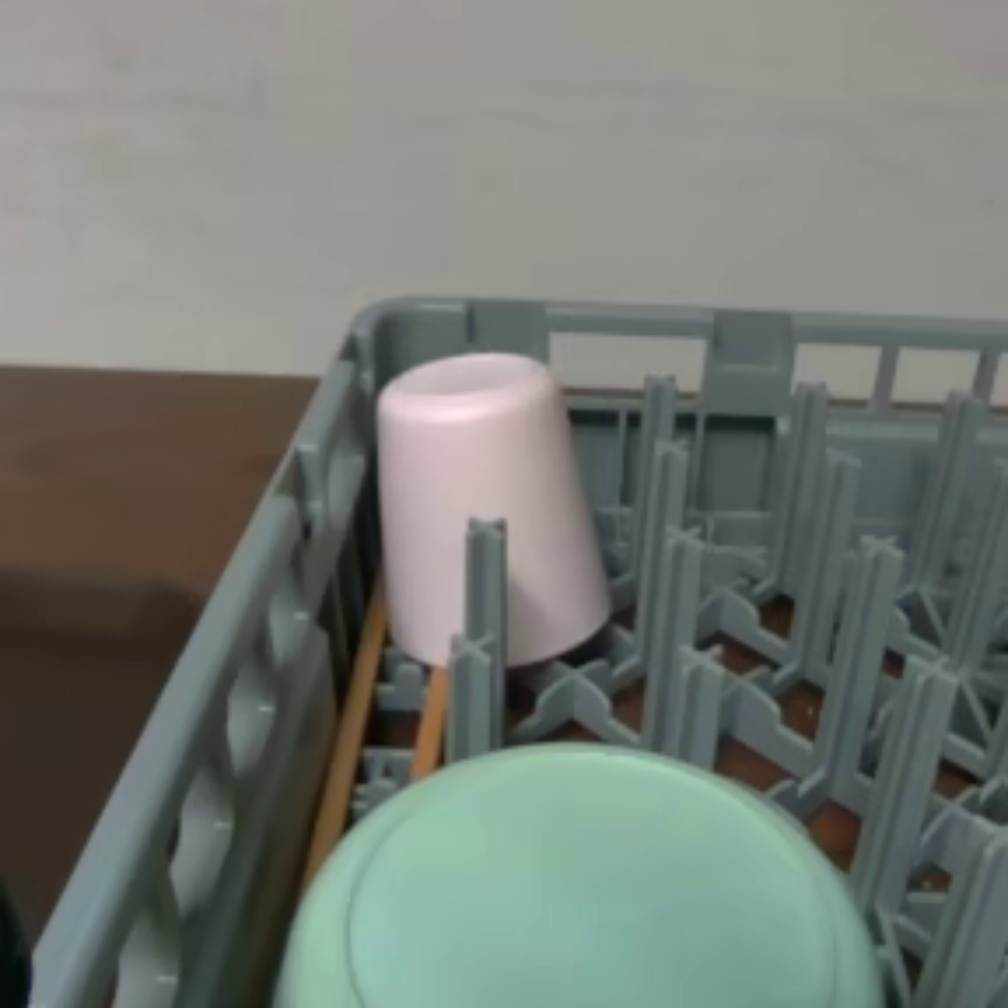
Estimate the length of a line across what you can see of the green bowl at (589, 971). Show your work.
True size ≈ 9.6 cm
Opposite edges: (288, 962), (876, 962)
Apparent size = 876 − 288 = 588 px
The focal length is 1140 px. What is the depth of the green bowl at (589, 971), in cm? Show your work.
Depth = focal length × true size ÷ apparent size = 1140 × 9.6 ÷ 588 = 18.6 cm
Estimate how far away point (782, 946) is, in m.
0.18
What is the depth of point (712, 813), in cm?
20.8
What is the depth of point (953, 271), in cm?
57.7
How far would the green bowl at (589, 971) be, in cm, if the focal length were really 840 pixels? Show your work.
Depth = focal length × true size ÷ apparent size = 840 × 9.6 ÷ 588 = 13.7 cm
